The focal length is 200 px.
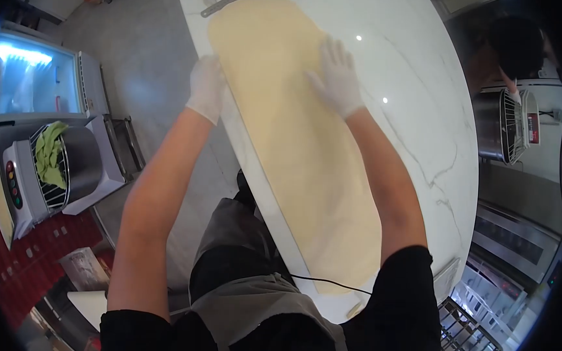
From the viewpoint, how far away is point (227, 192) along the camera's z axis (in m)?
1.49

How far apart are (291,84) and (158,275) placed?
0.45 meters

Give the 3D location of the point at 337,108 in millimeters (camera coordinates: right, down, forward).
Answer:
(115, -133, 372)

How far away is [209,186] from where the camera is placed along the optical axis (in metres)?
1.40

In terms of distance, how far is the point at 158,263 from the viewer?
0.762ft

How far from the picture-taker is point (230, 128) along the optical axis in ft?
1.40

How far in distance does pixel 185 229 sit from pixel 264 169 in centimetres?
130.8

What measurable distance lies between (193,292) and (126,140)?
120.4cm

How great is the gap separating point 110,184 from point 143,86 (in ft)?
2.58

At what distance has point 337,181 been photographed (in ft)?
1.58

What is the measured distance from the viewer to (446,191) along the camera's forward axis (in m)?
0.57

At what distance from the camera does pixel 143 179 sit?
0.24 m

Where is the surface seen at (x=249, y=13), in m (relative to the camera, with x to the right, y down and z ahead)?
(-0.070, -0.391, 0.358)

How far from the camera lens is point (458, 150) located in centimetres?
54.8

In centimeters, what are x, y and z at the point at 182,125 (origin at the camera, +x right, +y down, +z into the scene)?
(-15.0, -7.6, 27.1)

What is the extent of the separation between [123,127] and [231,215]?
1.09m

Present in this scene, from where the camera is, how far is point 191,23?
35.6cm
